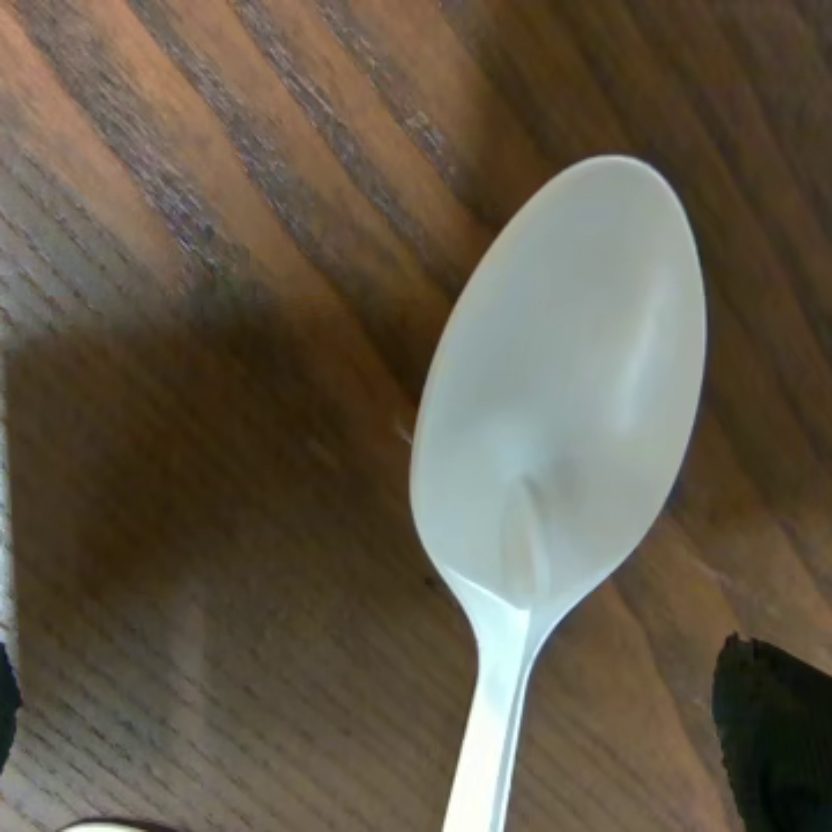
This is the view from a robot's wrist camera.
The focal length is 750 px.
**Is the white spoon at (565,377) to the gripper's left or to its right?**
Right.

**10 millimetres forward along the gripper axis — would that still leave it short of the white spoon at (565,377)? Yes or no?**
Yes.

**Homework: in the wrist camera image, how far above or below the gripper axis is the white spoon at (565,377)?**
Up by 32 millimetres.

